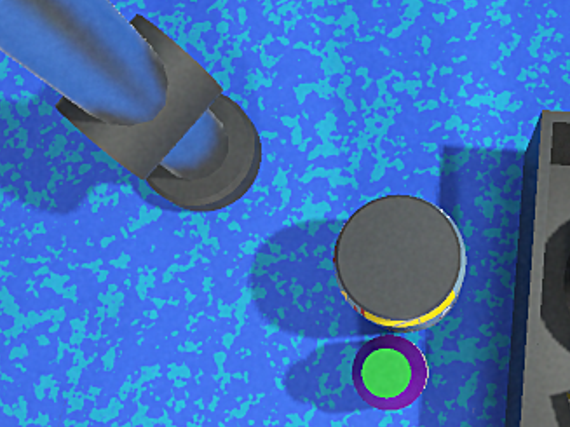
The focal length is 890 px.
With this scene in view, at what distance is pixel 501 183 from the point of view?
2.162ft

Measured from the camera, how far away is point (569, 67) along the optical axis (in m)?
0.67

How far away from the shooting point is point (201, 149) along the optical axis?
0.61 meters

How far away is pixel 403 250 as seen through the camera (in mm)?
534

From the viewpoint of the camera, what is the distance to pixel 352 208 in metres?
0.68

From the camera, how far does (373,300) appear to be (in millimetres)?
532

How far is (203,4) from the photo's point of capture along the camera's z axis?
0.72 m
